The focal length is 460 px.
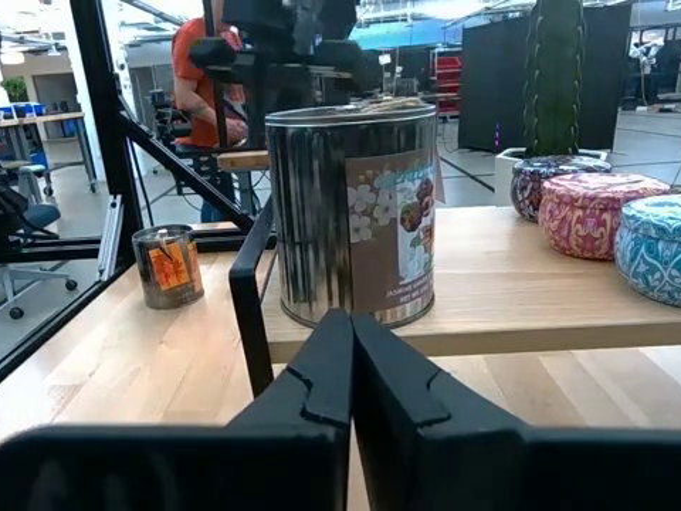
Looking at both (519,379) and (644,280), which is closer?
(644,280)

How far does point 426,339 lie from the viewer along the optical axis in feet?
0.638

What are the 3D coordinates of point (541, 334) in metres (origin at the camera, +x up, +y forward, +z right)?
(-0.032, 0.194, 0.082)

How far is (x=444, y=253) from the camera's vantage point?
0.283 metres

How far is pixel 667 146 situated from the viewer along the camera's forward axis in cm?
495.6

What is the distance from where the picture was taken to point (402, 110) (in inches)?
6.93

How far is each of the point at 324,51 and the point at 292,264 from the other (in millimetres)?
303

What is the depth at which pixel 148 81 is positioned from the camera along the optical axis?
4009 mm

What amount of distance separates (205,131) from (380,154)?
203.6 cm

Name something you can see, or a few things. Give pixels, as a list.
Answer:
- person (202, 85)

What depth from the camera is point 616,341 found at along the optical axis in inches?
7.72

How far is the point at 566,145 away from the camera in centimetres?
61.5

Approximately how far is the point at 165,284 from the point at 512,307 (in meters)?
0.436

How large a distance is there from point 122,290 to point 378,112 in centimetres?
56.7

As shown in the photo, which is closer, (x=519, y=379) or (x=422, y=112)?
(x=422, y=112)

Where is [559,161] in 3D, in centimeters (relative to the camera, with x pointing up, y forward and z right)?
(7.3, 36.8, 17.0)

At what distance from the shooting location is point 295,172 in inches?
7.05

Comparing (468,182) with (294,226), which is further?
(468,182)
